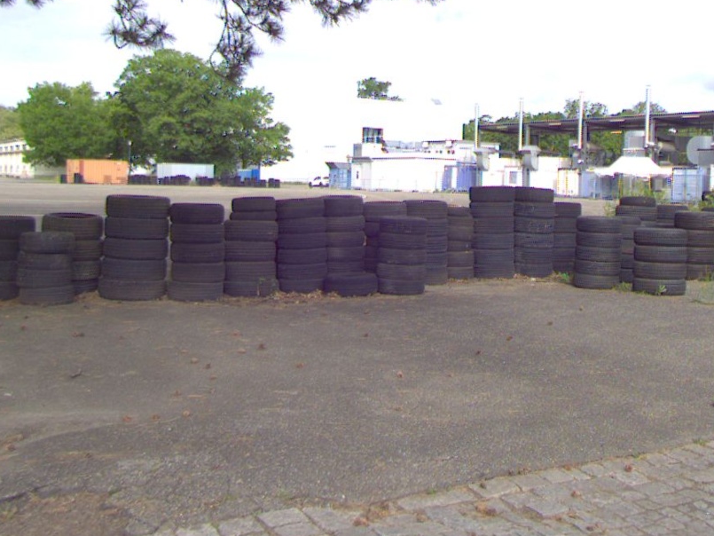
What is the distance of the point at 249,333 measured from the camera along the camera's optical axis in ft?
26.2

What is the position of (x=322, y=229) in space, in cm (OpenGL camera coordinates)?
(-45, 49, -1137)

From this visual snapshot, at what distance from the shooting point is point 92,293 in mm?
10202

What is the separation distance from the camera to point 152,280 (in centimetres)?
1030

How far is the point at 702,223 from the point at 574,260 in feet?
9.25

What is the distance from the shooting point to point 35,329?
7.88m

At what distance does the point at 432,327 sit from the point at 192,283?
10.6 feet

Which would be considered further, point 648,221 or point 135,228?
point 648,221

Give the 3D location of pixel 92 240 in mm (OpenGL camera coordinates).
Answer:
(-3075, 324, -10286)

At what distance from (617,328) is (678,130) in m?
71.7

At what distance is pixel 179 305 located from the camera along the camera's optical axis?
9.53m

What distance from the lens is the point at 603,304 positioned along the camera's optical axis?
9802mm

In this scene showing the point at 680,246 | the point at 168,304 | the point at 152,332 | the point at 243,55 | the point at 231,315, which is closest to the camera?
the point at 243,55

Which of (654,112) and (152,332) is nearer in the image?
(152,332)

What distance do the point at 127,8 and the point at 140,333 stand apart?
2734 mm

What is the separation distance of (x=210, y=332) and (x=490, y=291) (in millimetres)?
4150

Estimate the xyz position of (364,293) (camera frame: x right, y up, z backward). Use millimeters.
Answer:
(93, -282, -10477)

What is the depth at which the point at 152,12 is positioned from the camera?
6.59 m

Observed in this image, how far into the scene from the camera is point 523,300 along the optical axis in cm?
1015

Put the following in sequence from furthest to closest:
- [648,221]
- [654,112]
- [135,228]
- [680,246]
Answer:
[654,112]
[648,221]
[680,246]
[135,228]

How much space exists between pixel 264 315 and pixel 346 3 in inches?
144

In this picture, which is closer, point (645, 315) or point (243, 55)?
point (243, 55)

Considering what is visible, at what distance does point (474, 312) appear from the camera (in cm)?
932
